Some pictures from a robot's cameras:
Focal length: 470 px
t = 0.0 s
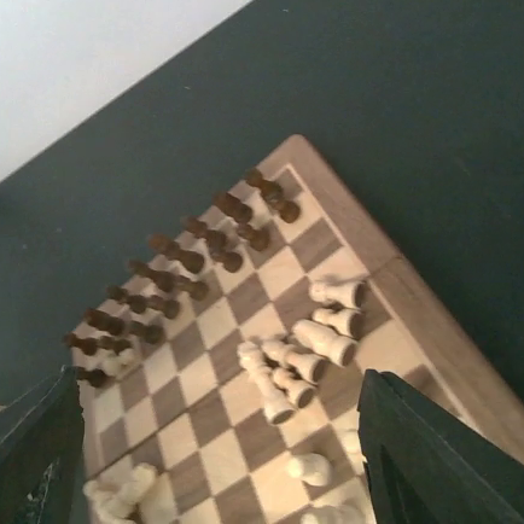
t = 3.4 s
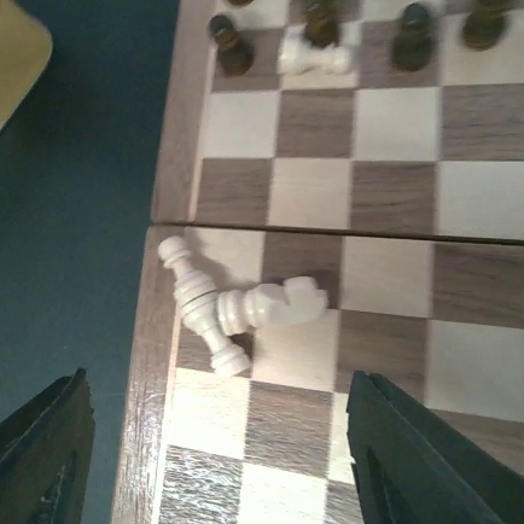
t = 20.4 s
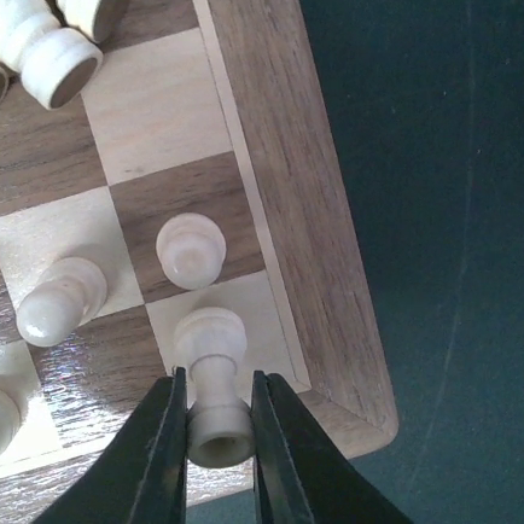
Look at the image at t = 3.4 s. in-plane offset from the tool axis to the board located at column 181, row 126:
1.6 cm left, 2.4 cm up
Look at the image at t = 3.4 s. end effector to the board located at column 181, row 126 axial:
13.7 cm
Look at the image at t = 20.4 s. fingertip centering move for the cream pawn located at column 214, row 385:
0.1 cm left, 0.6 cm up
